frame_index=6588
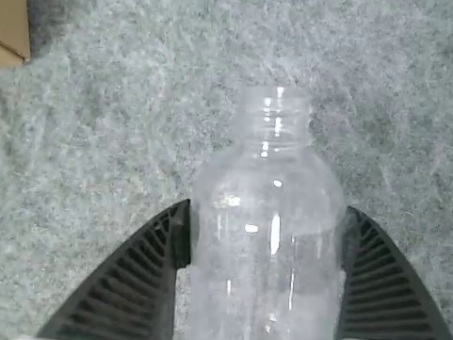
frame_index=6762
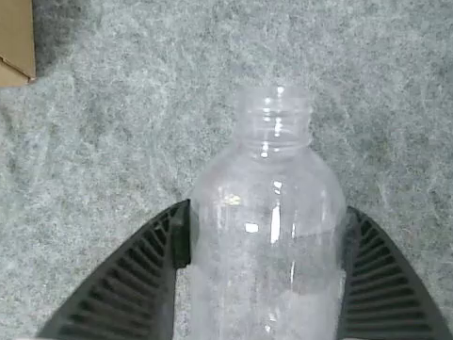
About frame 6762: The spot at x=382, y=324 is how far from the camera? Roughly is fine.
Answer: ~85 millimetres
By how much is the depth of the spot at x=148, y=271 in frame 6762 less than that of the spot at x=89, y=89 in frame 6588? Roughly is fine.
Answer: 80 millimetres
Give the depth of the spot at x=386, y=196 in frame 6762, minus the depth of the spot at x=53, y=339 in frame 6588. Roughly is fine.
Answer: 94 millimetres
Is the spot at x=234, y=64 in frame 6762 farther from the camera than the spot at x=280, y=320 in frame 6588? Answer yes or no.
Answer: yes
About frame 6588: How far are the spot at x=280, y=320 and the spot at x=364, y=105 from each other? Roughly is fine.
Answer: ~93 millimetres
